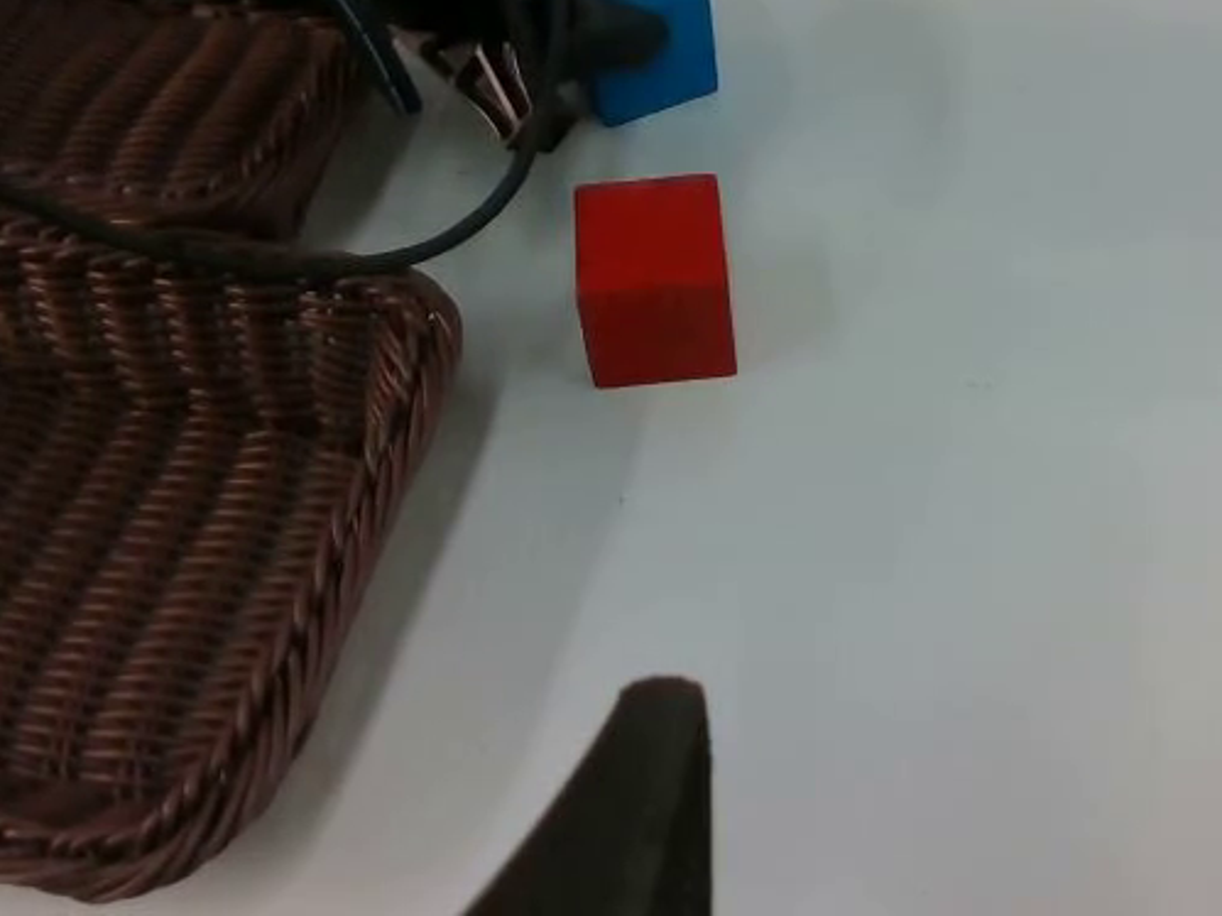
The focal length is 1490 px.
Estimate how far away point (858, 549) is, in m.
0.45
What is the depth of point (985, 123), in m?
0.57
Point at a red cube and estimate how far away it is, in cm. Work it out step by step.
Location: (655, 297)
Opposite edges: (642, 182), (662, 380)
Apparent size = sqrt((662 - 642)^2 + (380 - 182)^2) = 199 px
True size ≈ 6.5 cm
Distance from the camera = focal length * true size / apparent size = 1490 * 6.5 / 199 = 48.7 cm
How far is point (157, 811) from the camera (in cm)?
34.5
